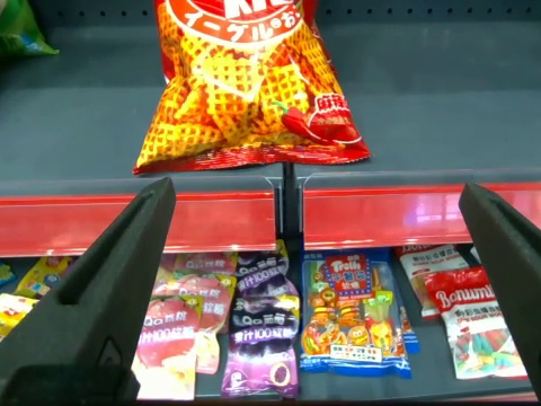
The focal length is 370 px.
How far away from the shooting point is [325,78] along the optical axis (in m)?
0.240

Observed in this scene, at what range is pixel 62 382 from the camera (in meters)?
0.063

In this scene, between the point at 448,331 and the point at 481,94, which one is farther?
the point at 448,331

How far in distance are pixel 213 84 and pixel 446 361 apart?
563 mm

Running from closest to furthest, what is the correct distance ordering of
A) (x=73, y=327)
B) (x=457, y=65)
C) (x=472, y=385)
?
(x=73, y=327) → (x=457, y=65) → (x=472, y=385)

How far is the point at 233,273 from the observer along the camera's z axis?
68.6 cm

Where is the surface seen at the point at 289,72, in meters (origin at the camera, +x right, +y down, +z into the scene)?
(0.011, -0.078, 0.222)

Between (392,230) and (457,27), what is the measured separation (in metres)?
0.336

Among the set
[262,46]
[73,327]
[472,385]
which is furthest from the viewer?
[472,385]

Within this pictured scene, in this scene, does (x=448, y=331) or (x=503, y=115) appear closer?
(x=503, y=115)

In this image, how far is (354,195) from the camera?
0.778ft

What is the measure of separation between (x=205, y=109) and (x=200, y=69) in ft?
0.075

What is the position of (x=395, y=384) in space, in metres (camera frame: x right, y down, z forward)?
(0.188, 0.274, 0.543)

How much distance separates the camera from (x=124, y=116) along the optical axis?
314 millimetres

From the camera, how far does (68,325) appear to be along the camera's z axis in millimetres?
72

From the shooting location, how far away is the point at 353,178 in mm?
243

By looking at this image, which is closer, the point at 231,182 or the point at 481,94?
the point at 231,182

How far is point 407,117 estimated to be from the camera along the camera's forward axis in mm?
296

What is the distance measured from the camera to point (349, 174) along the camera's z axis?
245 millimetres

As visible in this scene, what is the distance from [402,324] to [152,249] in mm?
581

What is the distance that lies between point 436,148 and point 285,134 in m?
0.116

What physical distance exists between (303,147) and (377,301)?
0.444 meters

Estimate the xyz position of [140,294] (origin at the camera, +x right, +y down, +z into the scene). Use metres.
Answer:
(-0.033, 0.023, 0.095)
